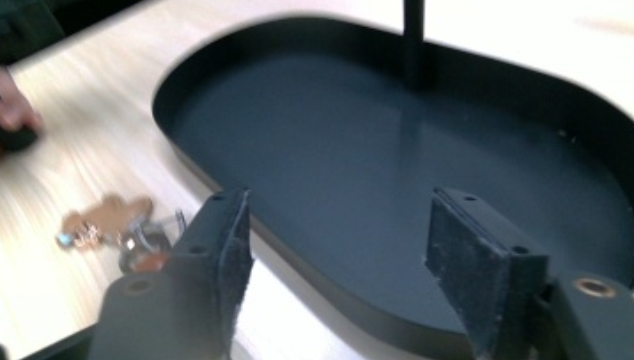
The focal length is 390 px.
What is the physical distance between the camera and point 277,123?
10.26 inches

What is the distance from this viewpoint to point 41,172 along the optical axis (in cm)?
26.8

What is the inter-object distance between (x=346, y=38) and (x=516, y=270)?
0.818 feet

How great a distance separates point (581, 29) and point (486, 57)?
0.392ft

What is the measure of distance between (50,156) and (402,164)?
0.255m

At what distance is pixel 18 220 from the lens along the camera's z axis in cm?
23.5

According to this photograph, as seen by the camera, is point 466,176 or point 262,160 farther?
point 262,160

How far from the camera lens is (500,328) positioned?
70 mm

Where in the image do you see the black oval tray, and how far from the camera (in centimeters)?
[199,167], 20.3 centimeters

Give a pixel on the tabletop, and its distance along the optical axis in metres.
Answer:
(45, 281), 0.198 metres

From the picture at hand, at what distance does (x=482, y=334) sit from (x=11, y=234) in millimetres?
268

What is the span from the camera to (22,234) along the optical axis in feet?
0.743

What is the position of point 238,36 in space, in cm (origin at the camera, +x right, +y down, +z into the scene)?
(-6.3, -11.4, 30.8)

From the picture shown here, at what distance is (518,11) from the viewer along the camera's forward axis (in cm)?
31.2

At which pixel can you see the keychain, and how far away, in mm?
(112,227), 216 mm

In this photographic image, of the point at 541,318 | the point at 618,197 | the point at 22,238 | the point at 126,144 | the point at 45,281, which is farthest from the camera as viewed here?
the point at 126,144

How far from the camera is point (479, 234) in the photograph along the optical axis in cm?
7.6

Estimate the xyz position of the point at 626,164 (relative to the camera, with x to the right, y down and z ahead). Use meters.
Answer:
(0.135, -0.007, 0.171)

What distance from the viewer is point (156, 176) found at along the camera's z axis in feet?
0.803

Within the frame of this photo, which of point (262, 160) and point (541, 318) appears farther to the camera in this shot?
point (262, 160)
